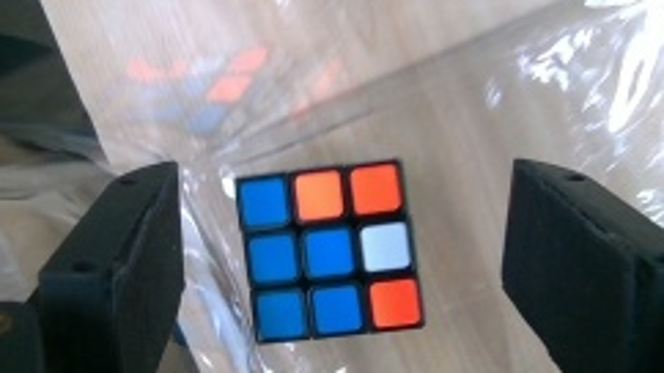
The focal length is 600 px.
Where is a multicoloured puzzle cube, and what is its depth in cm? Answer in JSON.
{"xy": [330, 267], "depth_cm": 19.3}
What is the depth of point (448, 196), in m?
0.246
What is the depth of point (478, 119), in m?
0.243
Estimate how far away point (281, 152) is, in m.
0.254
